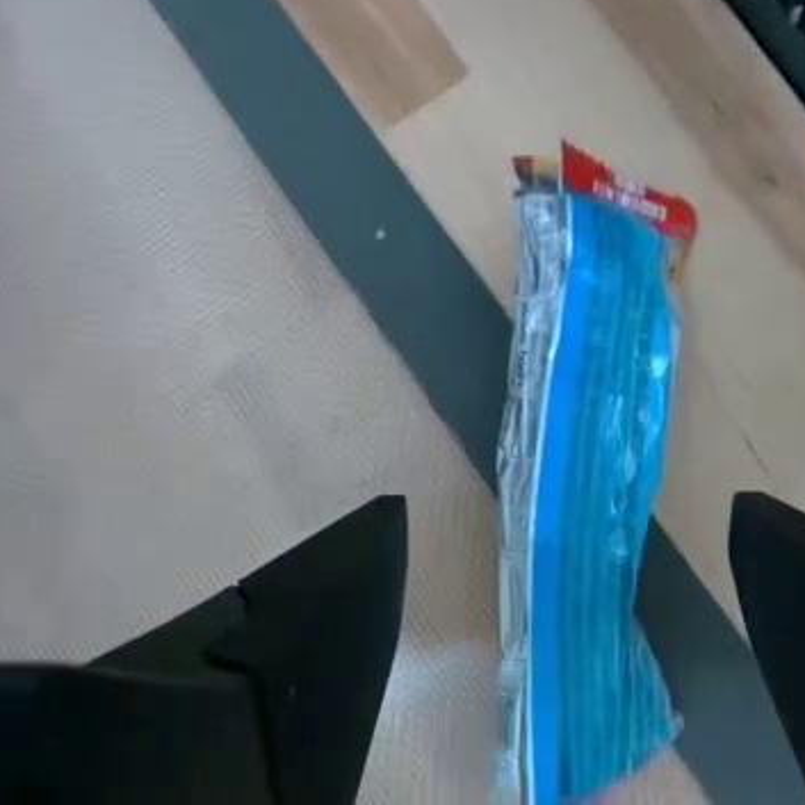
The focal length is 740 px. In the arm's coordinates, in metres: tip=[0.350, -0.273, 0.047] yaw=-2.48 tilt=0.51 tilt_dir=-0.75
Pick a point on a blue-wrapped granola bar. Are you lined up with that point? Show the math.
Blue-wrapped granola bar: pixel (587, 477)
Where the gripper would land: (576, 529)
Gap right in the image ≈ 0.002 m
Gap up in the image ≈ 0.009 m
Image right, in the arm's axes = (cos(yaw), sin(yaw)) = (cos(-2.48), sin(-2.48)) = (-0.789, -0.614)
Image up, in the arm's axes = (-sin(yaw), cos(yaw)) = (0.614, -0.789)
Move = gap right · image right + gap up · image up = 0.002 · (-0.789, -0.614) + 0.009 · (0.614, -0.789) = (0.004, -0.008) m
Target = tip + move = (0.350, -0.273) + (0.004, -0.008) = (0.354, -0.281) m
Length of the move = √(0.004² + (-0.008)²) = 0.009 m
Lined up (within 0.02 m)? 0.009 < 0.02, so yes
